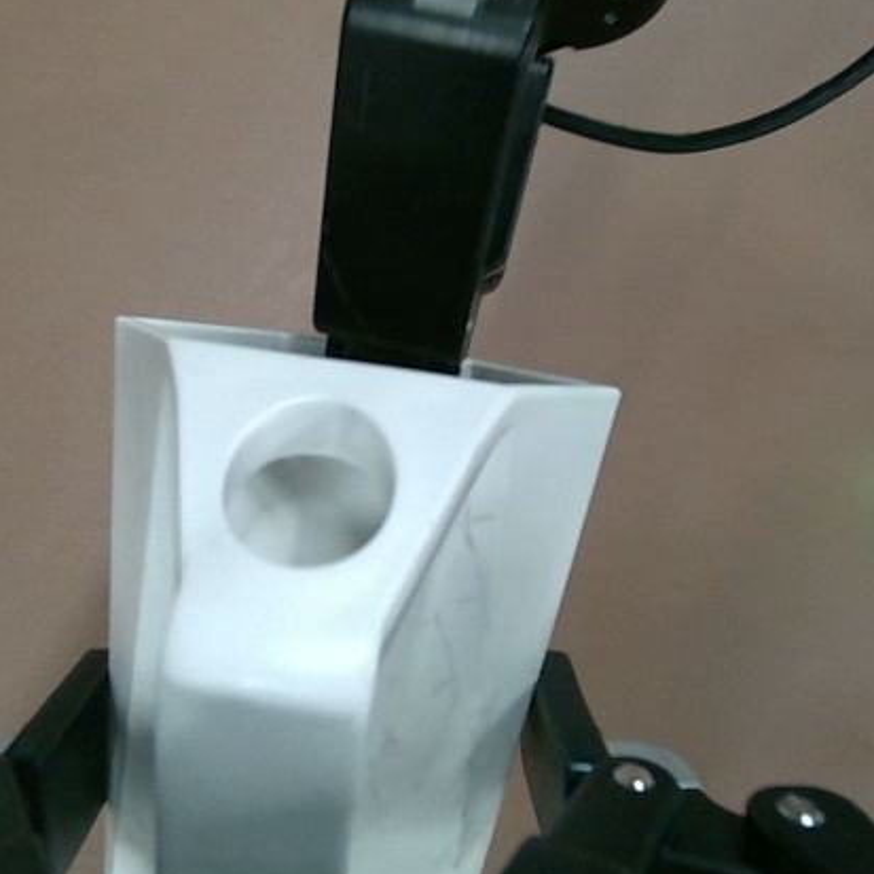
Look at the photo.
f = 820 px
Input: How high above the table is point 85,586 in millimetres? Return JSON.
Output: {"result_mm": 0}
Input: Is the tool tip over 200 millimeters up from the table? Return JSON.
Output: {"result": true}
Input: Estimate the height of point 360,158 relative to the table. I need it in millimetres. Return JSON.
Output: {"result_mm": 433}
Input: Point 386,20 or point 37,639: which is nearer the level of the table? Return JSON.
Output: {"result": "point 37,639"}
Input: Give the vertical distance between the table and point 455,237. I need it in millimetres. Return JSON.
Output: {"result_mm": 429}
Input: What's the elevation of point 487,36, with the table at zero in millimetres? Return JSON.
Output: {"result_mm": 451}
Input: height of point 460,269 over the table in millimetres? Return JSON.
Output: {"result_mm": 426}
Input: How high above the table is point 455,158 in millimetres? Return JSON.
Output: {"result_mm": 438}
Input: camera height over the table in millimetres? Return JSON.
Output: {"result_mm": 549}
